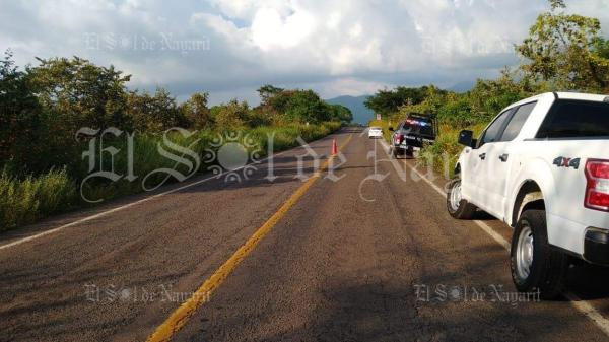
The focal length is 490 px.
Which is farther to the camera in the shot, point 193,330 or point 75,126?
point 75,126

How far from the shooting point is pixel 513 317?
4.26 m

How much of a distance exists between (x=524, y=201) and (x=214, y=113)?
123 feet

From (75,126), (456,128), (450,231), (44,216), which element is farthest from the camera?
(456,128)

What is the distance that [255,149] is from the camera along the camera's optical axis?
25641 mm

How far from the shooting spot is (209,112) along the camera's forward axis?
113ft

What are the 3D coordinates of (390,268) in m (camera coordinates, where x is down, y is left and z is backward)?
(1.13, -0.99, -5.63)

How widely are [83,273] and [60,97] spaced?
45.5 ft

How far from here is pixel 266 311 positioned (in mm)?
4379

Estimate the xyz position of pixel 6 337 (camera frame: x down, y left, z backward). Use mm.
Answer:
(1353, 2422, -3953)

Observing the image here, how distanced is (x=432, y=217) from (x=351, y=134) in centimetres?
5818

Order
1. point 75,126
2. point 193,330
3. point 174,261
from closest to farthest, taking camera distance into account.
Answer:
point 193,330
point 174,261
point 75,126

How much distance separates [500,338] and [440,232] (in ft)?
11.8

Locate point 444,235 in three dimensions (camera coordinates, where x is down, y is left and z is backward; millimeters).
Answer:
(962, -2066, -7199)

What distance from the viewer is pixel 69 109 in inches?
660

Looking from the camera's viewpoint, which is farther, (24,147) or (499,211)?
(24,147)

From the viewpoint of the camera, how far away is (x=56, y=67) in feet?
56.4

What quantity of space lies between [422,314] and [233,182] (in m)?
10.2

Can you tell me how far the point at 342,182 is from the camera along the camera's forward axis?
1350 cm

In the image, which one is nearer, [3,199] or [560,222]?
[560,222]

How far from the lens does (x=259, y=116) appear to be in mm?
46531

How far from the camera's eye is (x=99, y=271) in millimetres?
5656

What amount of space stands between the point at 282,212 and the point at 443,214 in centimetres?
293
